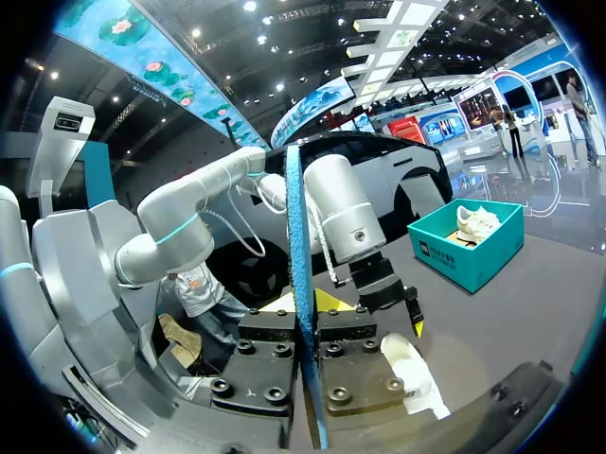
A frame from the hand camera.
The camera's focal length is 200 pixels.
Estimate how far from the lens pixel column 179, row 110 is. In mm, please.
Its depth is about 4425 millimetres.
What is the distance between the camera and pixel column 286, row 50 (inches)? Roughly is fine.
About 158 inches from the camera.
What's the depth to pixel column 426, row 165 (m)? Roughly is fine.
About 2.59 metres.
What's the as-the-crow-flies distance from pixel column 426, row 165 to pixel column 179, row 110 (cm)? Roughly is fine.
636 centimetres
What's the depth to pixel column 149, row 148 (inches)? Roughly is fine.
I'd estimate 193 inches.
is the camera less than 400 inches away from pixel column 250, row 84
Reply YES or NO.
YES
